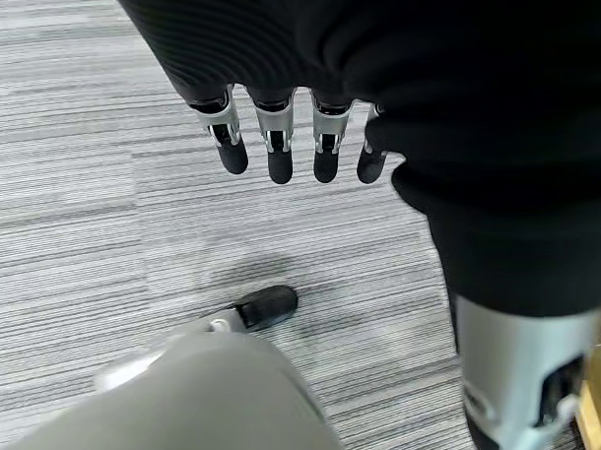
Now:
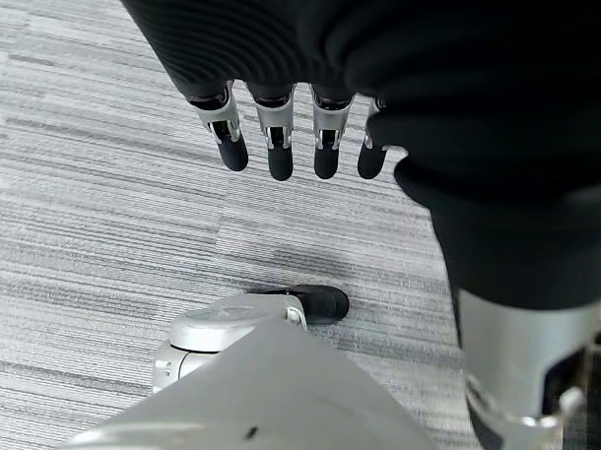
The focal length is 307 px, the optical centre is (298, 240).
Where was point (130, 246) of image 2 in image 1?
[60, 326]
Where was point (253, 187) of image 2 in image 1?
[166, 221]
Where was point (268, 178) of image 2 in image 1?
[178, 207]
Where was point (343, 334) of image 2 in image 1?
[301, 325]
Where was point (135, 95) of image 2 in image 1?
[9, 173]
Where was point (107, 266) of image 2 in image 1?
[44, 354]
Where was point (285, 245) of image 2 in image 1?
[217, 265]
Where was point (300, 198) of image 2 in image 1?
[216, 215]
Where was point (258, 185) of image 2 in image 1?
[170, 217]
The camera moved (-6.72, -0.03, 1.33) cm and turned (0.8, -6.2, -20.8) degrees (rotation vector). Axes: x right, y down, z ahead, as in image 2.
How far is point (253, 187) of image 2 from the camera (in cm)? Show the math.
Same point in image 1: (166, 221)
Lens distortion: small
With the camera's turn undone = (166, 221) rotated by (-0.8, 6.2, 20.8) degrees = (217, 188)
Disparity in x = 217 - 253 = -36 px
Pixels from centre = 217 - 298 = -81 px
Depth = (focal length * move right - pixels from centre * move ahead) / disparity = (307 * (-6.72) - (-81) * 1.33) / (-36) = (-2063.04 - (-107.73)) / (-36) = -1955.31 / (-36) = 54.3 cm
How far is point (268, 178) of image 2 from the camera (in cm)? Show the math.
Same point in image 1: (178, 207)
Lens distortion: small
With the camera's turn undone = (178, 207) rotated by (-0.8, 6.2, 20.8) degrees = (232, 179)
Disparity in x = 232 - 268 = -36 px
Pixels from centre = 232 - 298 = -66 px
Depth = (focal length * move right - pixels from centre * move ahead) / disparity = (307 * (-6.72) - (-66) * 1.33) / (-36) = (-2063.04 - (-87.78)) / (-36) = -1975.26 / (-36) = 54.9 cm
